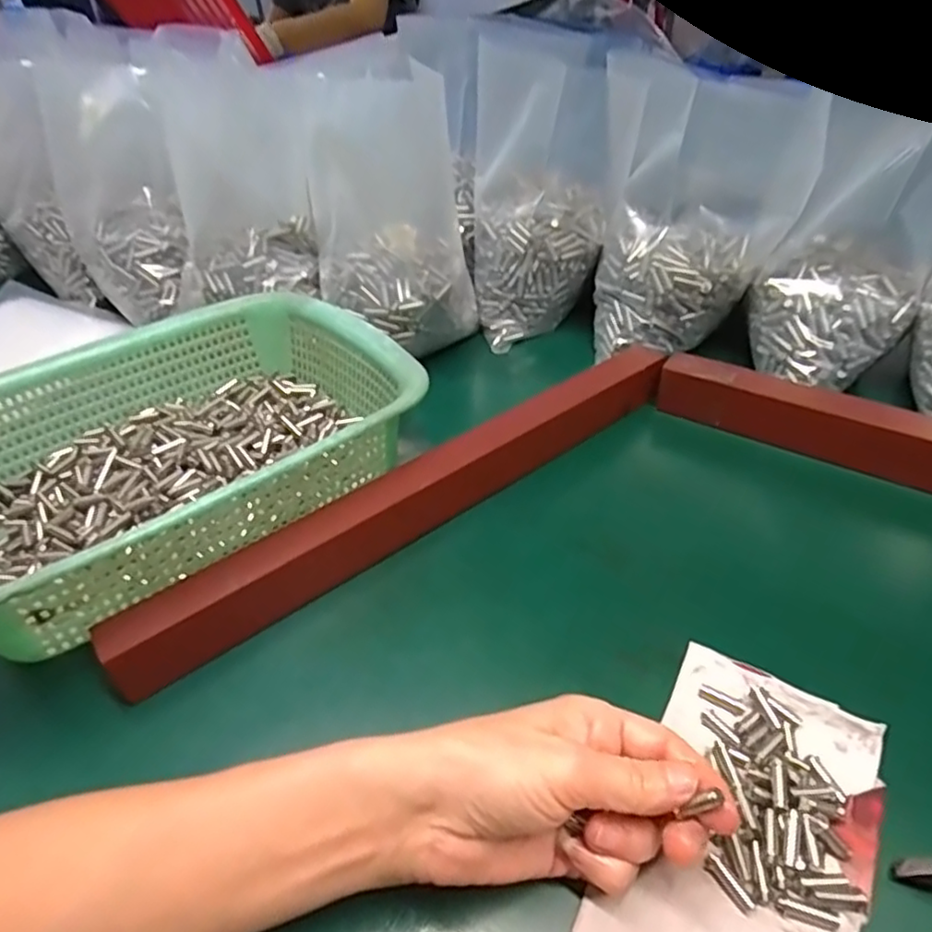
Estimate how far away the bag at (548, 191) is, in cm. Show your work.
Edge pixels: (534, 32), (534, 336)
Actual span ≈ 25.1 cm
Apparent span = 336 - 32 = 304 px
Focal length ≈ 650 px
Depth = focal length * actual span / apparent span = 650 * 25.1 / 304 = 53.7 cm
